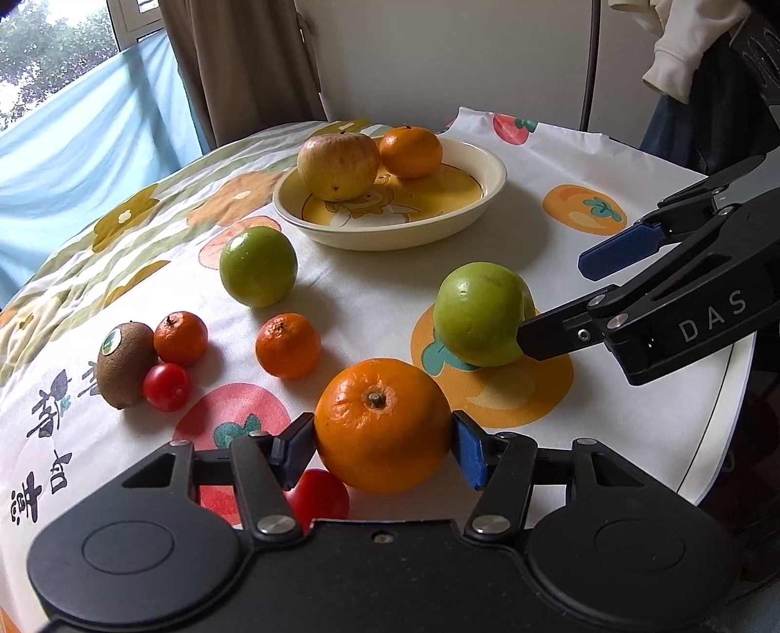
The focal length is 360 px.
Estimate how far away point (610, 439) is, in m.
0.15
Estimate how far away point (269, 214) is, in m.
0.34
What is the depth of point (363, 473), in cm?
12.6
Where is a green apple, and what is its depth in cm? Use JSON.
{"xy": [483, 300], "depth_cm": 15.9}
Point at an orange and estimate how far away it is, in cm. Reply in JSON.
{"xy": [383, 422], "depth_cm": 12.7}
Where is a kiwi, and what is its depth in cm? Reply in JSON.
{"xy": [126, 357], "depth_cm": 18.8}
